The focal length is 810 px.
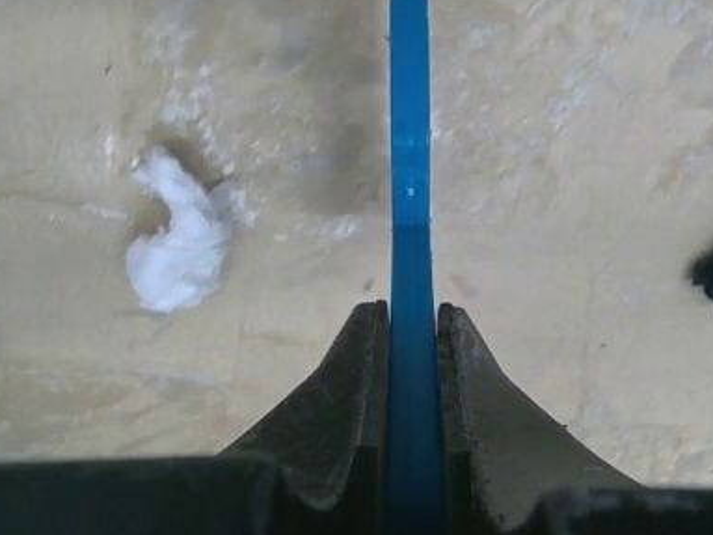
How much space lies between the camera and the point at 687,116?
0.282 metres

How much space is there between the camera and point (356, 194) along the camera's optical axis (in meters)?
0.265

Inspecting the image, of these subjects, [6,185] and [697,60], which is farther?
[697,60]

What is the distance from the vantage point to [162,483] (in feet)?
0.119

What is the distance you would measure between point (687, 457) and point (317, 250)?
0.218m

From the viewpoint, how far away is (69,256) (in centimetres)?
25.1

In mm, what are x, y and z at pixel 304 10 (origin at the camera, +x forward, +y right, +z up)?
(232, -15, 74)

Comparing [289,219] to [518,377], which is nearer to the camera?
[289,219]

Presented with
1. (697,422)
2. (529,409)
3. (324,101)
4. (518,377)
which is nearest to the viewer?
(529,409)

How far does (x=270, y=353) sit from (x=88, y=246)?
71 mm

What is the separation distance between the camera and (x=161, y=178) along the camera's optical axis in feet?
0.802

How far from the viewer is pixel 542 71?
0.853 feet

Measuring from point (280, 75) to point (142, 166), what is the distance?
4.9 centimetres

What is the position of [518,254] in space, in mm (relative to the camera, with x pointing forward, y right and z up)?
(292, 59, 5)

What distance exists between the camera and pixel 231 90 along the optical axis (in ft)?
0.783

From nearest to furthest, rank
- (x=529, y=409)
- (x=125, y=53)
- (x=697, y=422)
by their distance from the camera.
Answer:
(x=529, y=409) → (x=125, y=53) → (x=697, y=422)

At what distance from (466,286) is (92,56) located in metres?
0.146

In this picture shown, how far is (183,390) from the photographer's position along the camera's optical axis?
11.18 inches

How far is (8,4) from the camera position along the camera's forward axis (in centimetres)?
21.4

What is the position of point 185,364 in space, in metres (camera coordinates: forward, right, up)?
(0.279, -0.057, -0.032)

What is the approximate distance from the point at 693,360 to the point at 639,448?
0.048 meters

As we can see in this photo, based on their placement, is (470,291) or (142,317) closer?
(142,317)

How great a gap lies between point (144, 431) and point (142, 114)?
0.113 metres
